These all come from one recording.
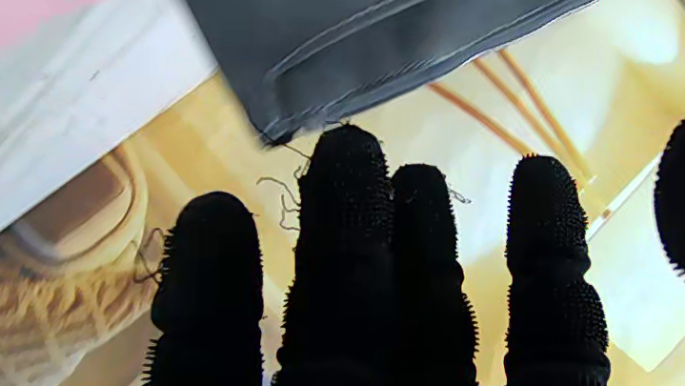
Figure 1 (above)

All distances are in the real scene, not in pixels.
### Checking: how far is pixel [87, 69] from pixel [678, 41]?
around 67.3 cm

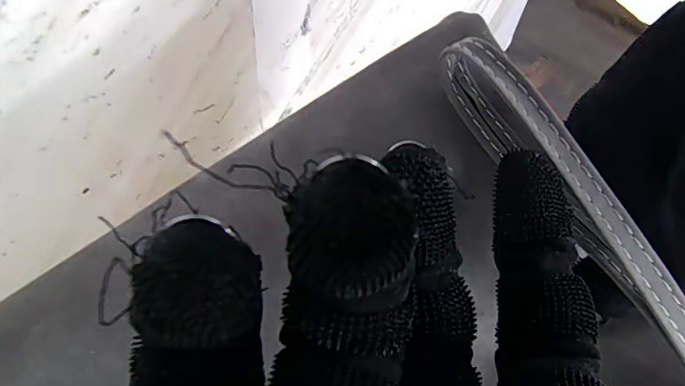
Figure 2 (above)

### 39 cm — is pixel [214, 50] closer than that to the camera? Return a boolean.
true

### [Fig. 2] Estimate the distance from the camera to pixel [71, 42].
around 17.6 cm

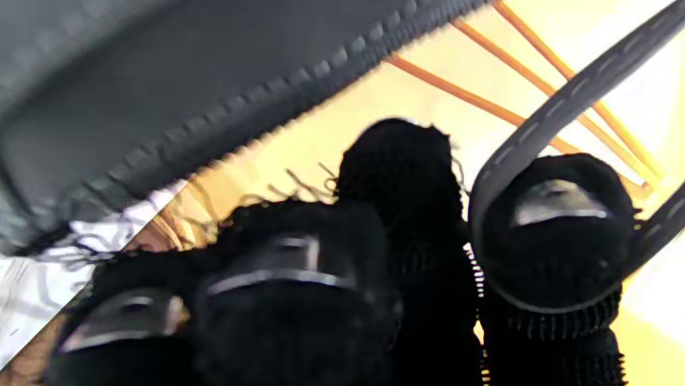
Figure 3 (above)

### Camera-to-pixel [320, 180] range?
around 52.9 cm

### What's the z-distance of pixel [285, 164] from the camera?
around 53.8 cm

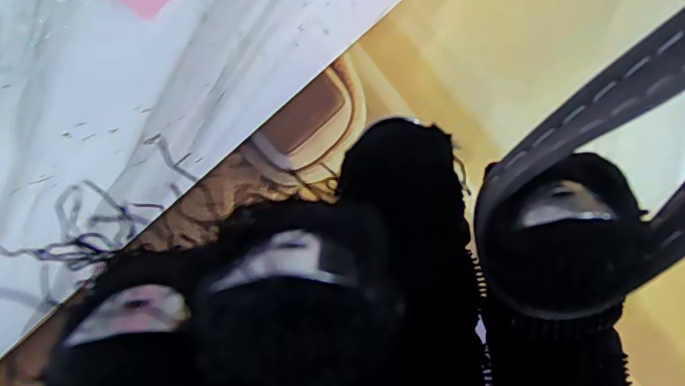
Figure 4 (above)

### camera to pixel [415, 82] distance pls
around 48.4 cm

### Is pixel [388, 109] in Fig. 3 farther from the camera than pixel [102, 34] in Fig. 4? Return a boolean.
true

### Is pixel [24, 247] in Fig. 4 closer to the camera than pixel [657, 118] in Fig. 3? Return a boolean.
true

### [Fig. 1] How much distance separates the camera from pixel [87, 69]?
around 39.4 cm

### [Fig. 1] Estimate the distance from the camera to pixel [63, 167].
around 50.4 cm

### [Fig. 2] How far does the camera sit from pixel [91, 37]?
around 18.2 cm

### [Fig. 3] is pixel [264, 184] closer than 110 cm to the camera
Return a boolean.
true

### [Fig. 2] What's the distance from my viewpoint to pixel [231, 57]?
around 25.0 cm

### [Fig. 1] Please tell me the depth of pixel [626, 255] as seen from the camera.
around 55.8 cm

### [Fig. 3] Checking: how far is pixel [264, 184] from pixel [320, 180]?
around 5.5 cm

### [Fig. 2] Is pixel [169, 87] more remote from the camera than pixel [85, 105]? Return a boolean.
true

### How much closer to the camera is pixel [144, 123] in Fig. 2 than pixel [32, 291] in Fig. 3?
24.2 cm

